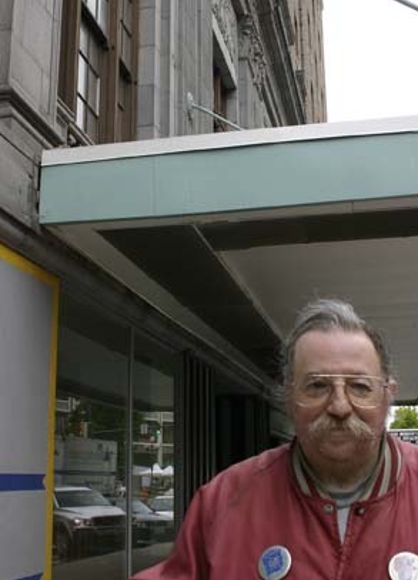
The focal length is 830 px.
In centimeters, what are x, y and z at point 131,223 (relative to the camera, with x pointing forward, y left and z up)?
(575, 54, 47)

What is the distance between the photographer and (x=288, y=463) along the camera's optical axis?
2.24m

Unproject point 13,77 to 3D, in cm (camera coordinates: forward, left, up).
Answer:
(566, 135, 147)

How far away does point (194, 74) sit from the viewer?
12.1m

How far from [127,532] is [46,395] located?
2983mm

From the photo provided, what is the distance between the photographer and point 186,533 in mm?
2206

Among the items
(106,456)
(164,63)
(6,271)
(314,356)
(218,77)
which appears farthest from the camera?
(218,77)

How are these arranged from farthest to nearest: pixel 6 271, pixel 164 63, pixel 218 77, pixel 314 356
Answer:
pixel 218 77 → pixel 164 63 → pixel 6 271 → pixel 314 356

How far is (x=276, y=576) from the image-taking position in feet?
6.58

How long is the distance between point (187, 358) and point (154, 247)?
431 centimetres

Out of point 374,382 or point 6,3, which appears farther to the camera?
point 6,3

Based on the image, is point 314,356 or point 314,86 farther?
point 314,86

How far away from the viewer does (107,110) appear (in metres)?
8.79

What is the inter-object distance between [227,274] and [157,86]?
11.4 ft

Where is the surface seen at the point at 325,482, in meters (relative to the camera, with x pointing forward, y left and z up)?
(2.18, -0.30, -0.50)

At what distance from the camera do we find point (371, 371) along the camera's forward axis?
7.18 ft

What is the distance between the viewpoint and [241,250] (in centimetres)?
674

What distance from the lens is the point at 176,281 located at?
24.9 ft

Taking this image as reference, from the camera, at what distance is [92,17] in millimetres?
8371

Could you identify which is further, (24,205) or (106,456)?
(106,456)

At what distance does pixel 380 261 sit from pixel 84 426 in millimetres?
2945

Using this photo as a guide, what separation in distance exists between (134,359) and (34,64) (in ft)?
11.8

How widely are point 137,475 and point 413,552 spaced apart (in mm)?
7004
